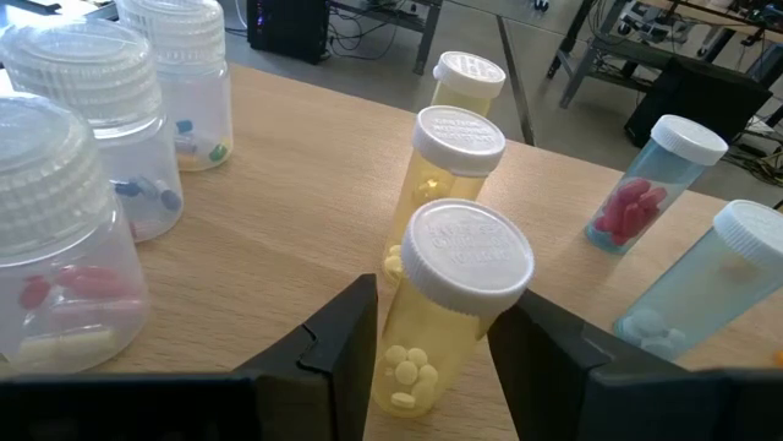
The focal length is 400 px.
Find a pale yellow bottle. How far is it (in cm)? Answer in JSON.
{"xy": [471, 79], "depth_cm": 14.3}
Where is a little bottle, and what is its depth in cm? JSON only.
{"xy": [683, 148], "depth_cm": 15.4}
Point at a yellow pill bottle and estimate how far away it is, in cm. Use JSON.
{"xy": [466, 249], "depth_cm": 7.3}
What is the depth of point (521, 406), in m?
0.08
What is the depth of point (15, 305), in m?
0.09
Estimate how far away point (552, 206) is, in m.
0.21
